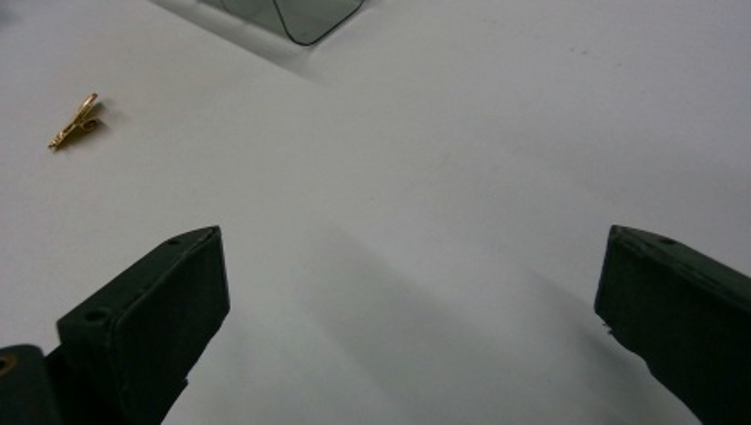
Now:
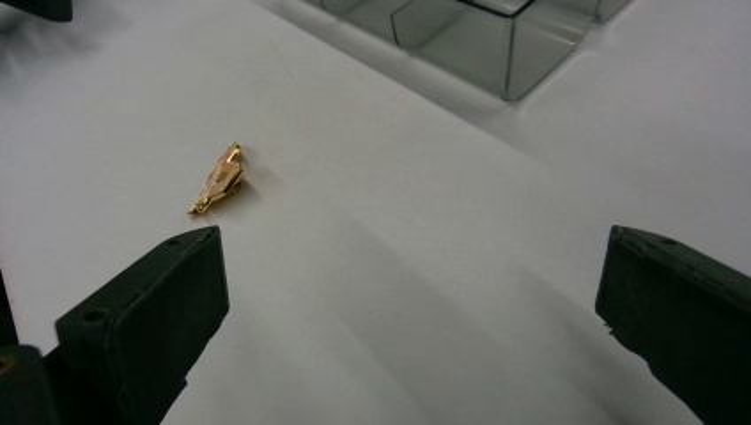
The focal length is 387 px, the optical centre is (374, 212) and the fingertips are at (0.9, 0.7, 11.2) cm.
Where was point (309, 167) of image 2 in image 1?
[152, 106]
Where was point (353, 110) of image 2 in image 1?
[194, 65]
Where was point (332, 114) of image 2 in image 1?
[178, 69]
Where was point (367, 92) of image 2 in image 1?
[207, 51]
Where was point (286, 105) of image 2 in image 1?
[144, 66]
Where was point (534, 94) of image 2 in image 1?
[325, 41]
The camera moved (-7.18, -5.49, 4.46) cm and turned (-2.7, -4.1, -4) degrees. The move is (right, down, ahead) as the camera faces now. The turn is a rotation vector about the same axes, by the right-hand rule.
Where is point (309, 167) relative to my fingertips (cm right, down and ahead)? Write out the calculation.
In image 1: (152, 106)
Lens distortion: small
Corrected for the turn = (152, 106) rotated by (2.7, 4.1, 4) degrees = (193, 76)
Shift in x = 193 − 309 = -116 px
Pixels from centre = 193 − 374 = -181 px
Depth = (focal length × move right − pixels from centre × move ahead) ÷ shift = (387 × (-7.18) − (-181) × 4.46) ÷ (-116) = (-2778.66 − (-807.26)) ÷ (-116) = -1971.4 ÷ (-116) = 17.0 cm
Right of the camera = (x − centre x) × depth ÷ focal length = (309 − 374) × 17.0 ÷ 387 = -2.9 cm
Down from the camera = (y − centre y) × depth ÷ focal length = (167 − 212) × 17.0 ÷ 387 = -2.0 cm
Offset = (right, down, depth) − fingertips = (-2.9, -2.0, 17.0) − (0.9, 0.7, 11.2) = (-3.8, -2.7, 5.8) cm
Between the fingers? no
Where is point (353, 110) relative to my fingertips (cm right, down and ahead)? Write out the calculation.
In image 1: (194, 65)
Lens distortion: small
Corrected for the turn = (194, 65) rotated by (2.7, 4.1, 4) degrees = (235, 37)
Shift in x = 235 − 353 = -118 px
Pixels from centre = 235 − 374 = -139 px
Depth = (focal length × move right − pixels from centre × move ahead) ÷ shift = (387 × (-7.18) − (-139) × 4.46) ÷ (-118) = (-2778.66 − (-619.94)) ÷ (-118) = -2158.72 ÷ (-118) = 18.3 cm
Right of the camera = (x − centre x) × depth ÷ focal length = (353 − 374) × 18.3 ÷ 387 = -1.0 cm
Down from the camera = (y − centre y) × depth ÷ focal length = (110 − 212) × 18.3 ÷ 387 = -4.8 cm
Offset = (right, down, depth) − fingertips = (-1.0, -4.8, 18.3) − (0.9, 0.7, 11.2) = (-1.9, -5.5, 7.1) cm
Between the fingers? no
